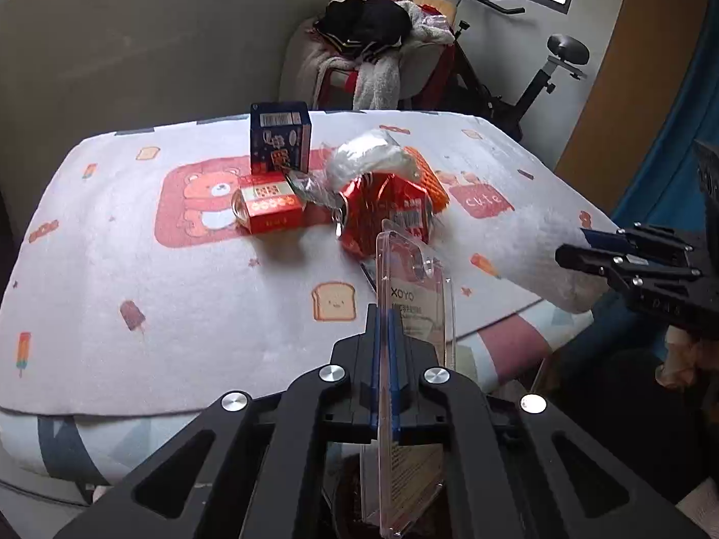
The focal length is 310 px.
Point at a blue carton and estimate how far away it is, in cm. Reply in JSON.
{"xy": [280, 126], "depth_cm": 35.7}
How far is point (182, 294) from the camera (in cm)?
25.3
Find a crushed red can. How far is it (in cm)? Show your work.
Location: (373, 198)
Edge pixels: (343, 214), (432, 217)
Apparent size = √((432 − 343)² + (217 − 214)²) = 89 px
True size ≈ 9.2 cm
Distance from the camera = focal length × true size / apparent size = 310 × 9.2 / 89 = 32.0 cm
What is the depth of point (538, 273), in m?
0.21
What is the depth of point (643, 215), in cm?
79.7
